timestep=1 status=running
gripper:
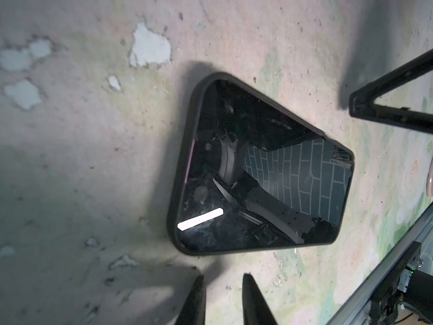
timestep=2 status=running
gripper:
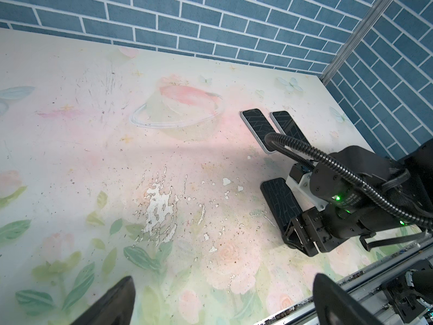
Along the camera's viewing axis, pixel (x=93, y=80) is 47 centimeters out.
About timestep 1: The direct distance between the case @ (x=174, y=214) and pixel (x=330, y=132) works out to 13 centimeters.
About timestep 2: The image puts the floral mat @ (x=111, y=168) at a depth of 36 centimeters.
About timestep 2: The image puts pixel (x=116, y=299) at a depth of 7 centimeters.
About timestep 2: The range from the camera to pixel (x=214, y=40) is 64 centimeters.
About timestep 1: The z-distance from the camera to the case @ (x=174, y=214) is 8 centimeters.
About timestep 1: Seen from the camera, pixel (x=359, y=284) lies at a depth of 21 centimeters.
